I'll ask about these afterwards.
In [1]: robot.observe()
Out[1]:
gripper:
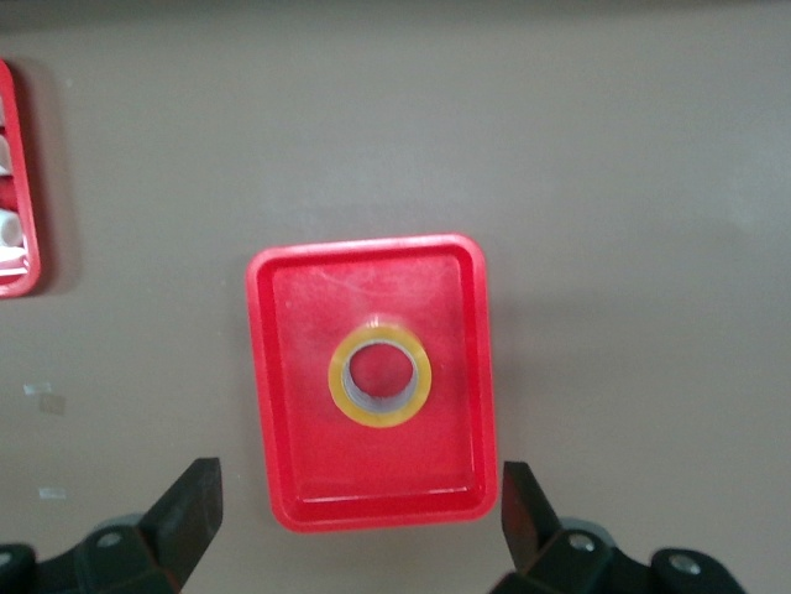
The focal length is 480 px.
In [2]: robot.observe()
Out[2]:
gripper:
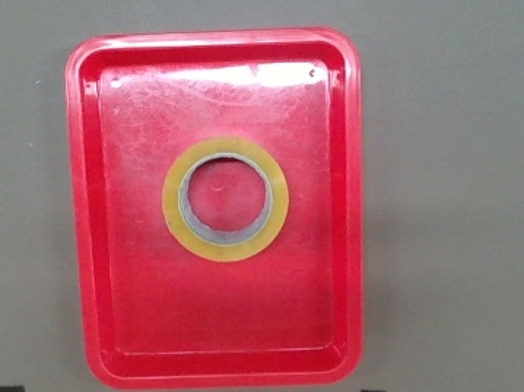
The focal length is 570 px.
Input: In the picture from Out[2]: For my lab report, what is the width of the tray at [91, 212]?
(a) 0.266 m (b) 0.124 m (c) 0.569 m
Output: (a)
